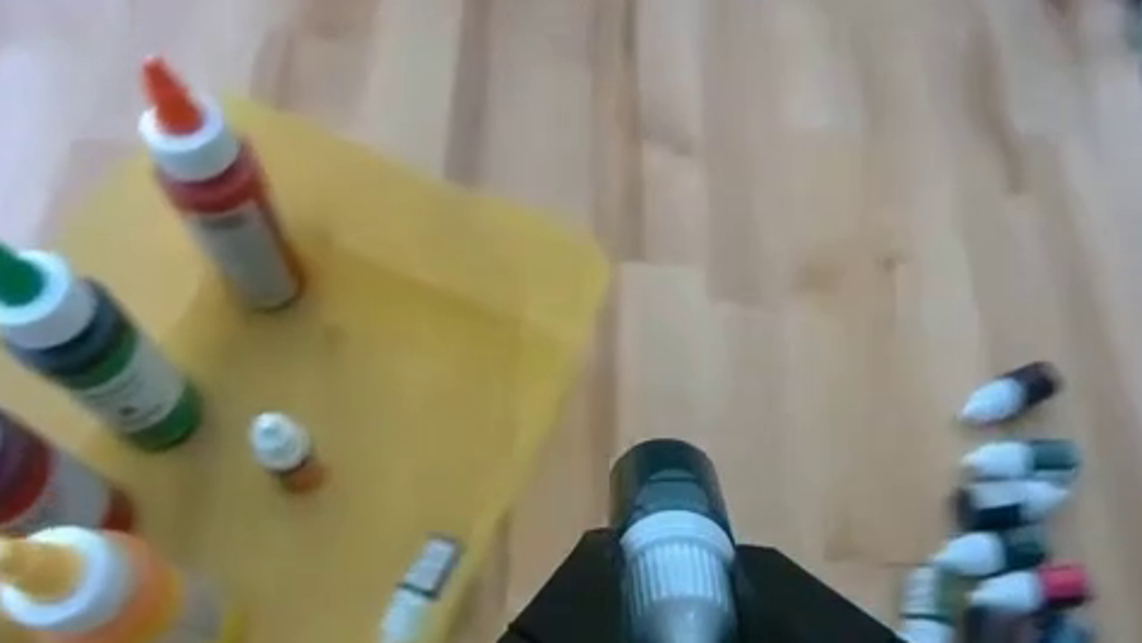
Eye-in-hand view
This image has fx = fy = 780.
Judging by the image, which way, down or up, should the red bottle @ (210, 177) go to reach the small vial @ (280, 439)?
Down
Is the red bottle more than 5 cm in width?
No
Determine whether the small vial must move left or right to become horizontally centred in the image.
Right
